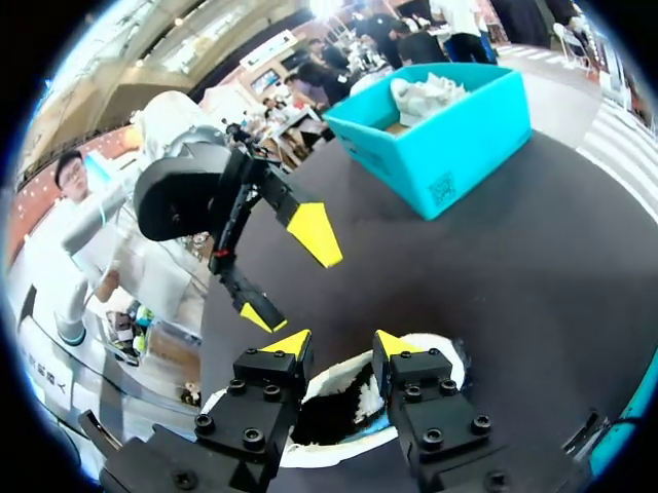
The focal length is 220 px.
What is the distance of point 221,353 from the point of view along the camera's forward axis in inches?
16.27

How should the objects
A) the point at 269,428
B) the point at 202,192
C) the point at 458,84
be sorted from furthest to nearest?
the point at 458,84, the point at 202,192, the point at 269,428

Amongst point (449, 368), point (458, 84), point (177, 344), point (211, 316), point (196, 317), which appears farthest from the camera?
point (177, 344)

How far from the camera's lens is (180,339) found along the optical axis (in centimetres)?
148.3

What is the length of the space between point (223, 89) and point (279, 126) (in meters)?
4.76

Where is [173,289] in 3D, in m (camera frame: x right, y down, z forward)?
(-0.792, 0.169, 0.769)

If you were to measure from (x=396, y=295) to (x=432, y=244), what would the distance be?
86 mm

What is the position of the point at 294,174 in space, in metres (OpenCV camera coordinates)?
(-0.177, -0.286, 0.737)

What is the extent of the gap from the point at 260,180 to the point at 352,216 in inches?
11.07

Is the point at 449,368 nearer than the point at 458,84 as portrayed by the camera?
Yes

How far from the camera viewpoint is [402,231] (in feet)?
1.07

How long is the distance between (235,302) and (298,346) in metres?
0.12

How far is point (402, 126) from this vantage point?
500 millimetres

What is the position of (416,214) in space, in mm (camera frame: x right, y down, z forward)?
(117, -61, 327)

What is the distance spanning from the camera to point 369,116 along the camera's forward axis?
50.6cm

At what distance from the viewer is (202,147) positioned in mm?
153

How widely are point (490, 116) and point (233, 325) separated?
64.0cm

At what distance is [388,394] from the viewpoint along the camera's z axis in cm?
7.4

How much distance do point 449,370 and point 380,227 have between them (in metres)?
0.30

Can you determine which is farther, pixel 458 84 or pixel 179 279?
pixel 179 279

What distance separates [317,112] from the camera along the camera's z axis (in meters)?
2.09

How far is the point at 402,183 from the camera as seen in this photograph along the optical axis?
0.30 m

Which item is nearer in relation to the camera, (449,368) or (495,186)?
(449,368)
